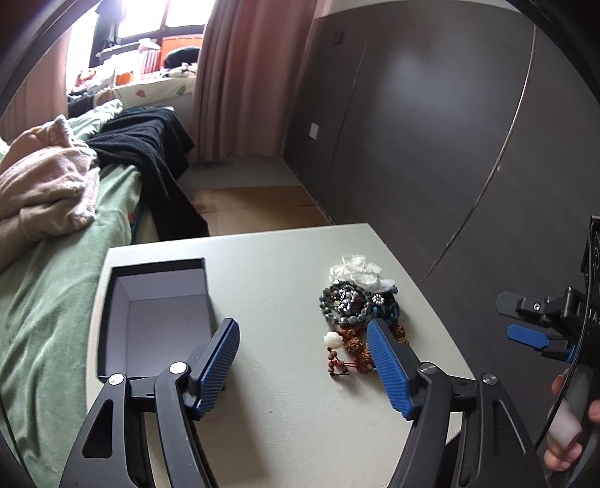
(1) which of the open black box at <158, 308> and the dark wall at <431, 124> does the camera see from farther away
Solution: the dark wall
(2) Is the gap between the camera and the table at <285, 420> smaller than 30 cm? (Y/N)
Solution: Y
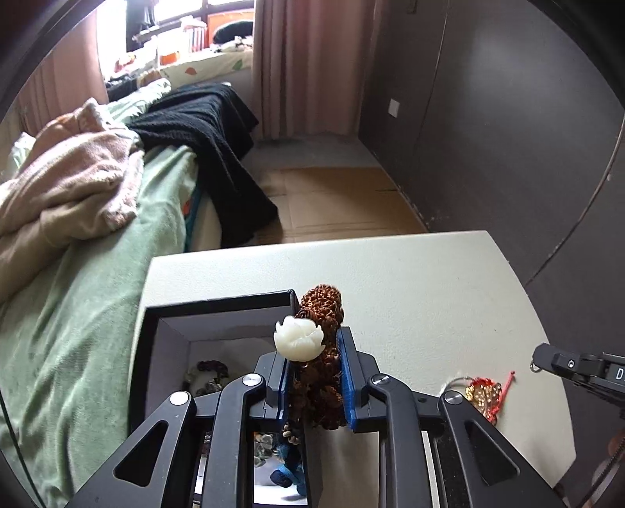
(3) which of the white carved bead at <298, 338> and the spot at <167, 355> does the camera see from farther away
Solution: the spot at <167, 355>
(4) Is the gap between the camera and the spot at <272, 294> smaller than 20 cm? (Y/N)
Solution: Y
